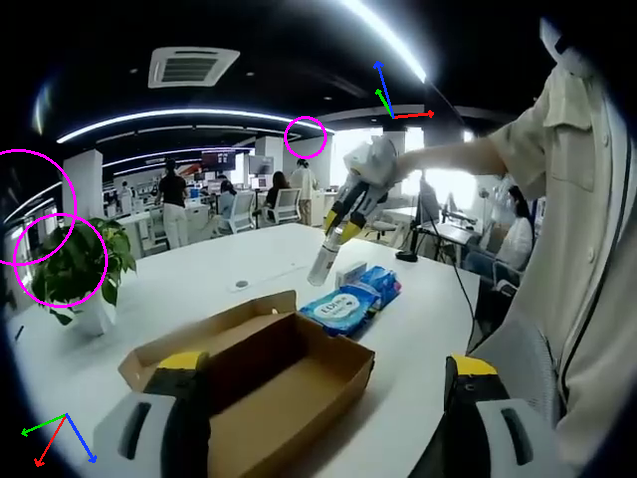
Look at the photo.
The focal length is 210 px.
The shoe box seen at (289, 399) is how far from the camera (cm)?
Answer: 26.3 centimeters.
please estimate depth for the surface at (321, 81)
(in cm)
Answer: 256.2 centimeters.
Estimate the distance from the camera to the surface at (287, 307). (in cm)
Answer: 36.9 centimeters.
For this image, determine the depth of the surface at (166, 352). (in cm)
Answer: 28.0 centimeters.
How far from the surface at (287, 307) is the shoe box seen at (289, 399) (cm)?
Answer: 16.5 centimeters.
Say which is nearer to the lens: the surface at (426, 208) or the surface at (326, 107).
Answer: The surface at (426, 208).
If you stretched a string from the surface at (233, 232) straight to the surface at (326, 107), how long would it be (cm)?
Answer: 340.5 centimeters.
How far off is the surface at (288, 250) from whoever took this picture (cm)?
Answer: 89.2 centimeters.
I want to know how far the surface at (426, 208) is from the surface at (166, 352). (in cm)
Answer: 119.5 centimeters.
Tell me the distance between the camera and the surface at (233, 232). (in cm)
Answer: 249.9 centimeters.
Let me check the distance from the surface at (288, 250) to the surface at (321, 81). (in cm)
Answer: 340.5 centimeters.
